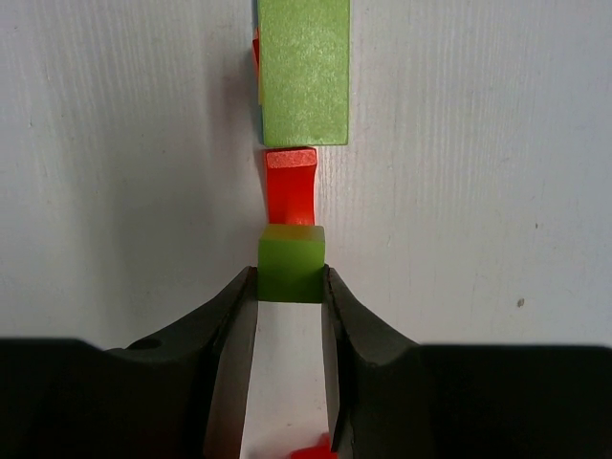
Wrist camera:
Pixel (203,208) lies at roughly 0.205 metres from the camera.
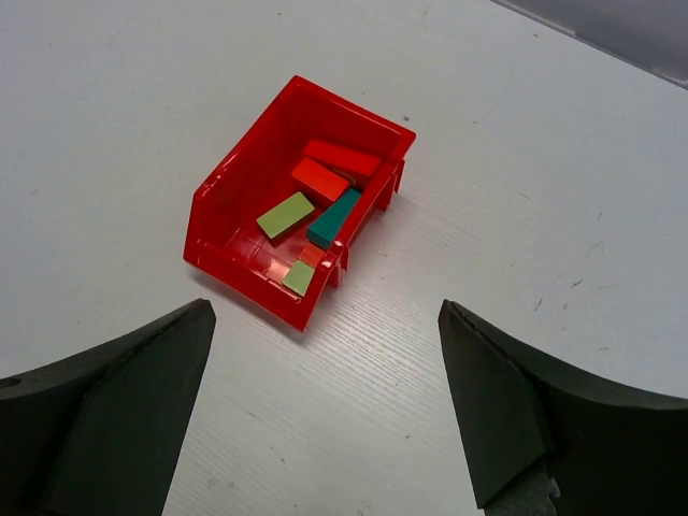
The red bar at (341,158) lies at roughly 0.381 metres from the camera.
